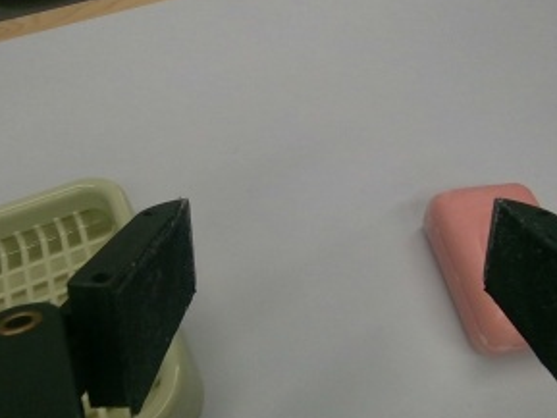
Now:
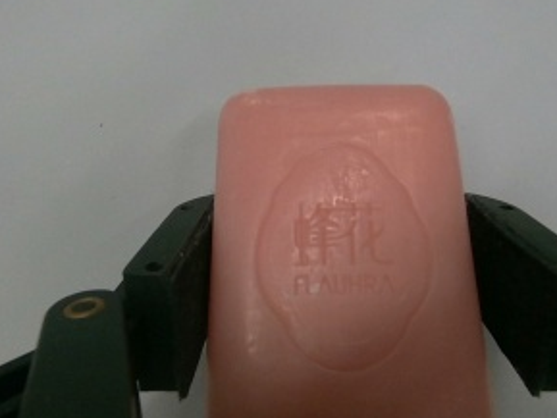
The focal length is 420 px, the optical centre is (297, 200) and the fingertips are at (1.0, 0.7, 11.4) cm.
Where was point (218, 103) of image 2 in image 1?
[426, 196]
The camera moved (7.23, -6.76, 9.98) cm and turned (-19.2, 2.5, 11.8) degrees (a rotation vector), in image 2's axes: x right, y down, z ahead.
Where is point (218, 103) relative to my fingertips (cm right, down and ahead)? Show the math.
Match in image 1: (426, 196)
Lens distortion: small
With the camera's turn undone = (426, 196) rotated by (19.2, -2.5, -11.8) degrees = (396, 24)
Parallax in x = 396 - 218 = 178 px
Pixels from centre = 396 - 297 = 99 px
Depth = (focal length · move right - pixels from centre · move ahead) / parallax = (420 · 7.23 - 99 · 9.98) / 178 = (3036.6 - 988.02) / 178 = 2048.58 / 178 = 11.5 cm
Right of the camera = (x - centre x) · depth / focal length = (218 - 297) · 11.5 / 420 = -2.2 cm
Down from the camera = (y - centre y) · depth / focal length = (103 - 200) · 11.5 / 420 = -2.7 cm
From the fingertips = (right, down, depth) - fingertips = (-2.2, -2.7, 11.5) - (1.0, 0.7, 11.4) = (-3.2, -3.4, 0.1) cm
Would the fingertips close on that exact spot? no
